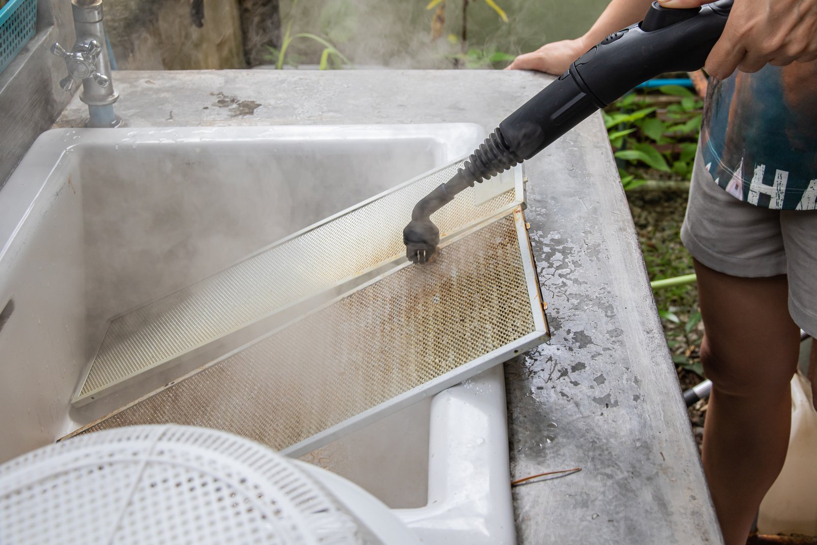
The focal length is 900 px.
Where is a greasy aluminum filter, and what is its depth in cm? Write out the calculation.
Location: (366, 347)
Edge pixels: (75, 432), (536, 279)
Size in pixels = √((536 − 75)² + (432 − 279)²) = 486 px
Actual size ≈ 42.0 cm
Distance from the camera = focal length × actual size / size in pixels = 900 × 42.0 / 486 = 77.8 cm
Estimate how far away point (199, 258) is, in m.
0.978
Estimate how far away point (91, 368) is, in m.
0.917
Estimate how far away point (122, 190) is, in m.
0.938
